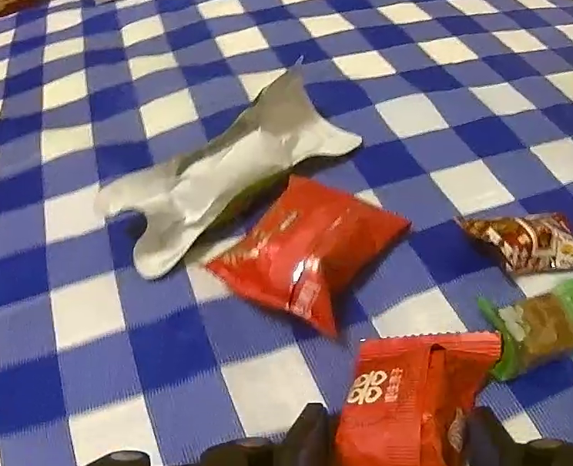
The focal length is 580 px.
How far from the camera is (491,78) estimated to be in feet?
0.967

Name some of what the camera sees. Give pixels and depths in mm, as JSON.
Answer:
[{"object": "cloth", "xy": [493, 46], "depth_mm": 322}, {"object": "red packet", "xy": [308, 246], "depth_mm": 188}]

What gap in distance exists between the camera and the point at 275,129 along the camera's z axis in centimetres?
24.5

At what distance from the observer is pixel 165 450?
0.164 meters

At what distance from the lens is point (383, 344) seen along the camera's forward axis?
0.159 meters

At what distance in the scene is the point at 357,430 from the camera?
13.8 centimetres

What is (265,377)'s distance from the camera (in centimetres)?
18.0

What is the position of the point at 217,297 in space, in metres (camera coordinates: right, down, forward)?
(-0.025, 0.023, 0.204)

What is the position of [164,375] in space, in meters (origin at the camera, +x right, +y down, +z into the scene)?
(-0.041, 0.045, 0.182)

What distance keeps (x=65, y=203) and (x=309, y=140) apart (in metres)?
0.112

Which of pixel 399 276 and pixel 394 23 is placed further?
pixel 394 23

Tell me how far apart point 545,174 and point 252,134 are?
0.130m

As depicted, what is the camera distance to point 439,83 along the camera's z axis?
292mm

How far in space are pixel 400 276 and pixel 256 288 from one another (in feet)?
0.178

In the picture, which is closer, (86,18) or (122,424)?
(122,424)

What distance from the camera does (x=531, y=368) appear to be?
0.557 ft

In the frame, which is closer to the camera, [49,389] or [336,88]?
[49,389]

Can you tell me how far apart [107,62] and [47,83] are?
3.9 cm
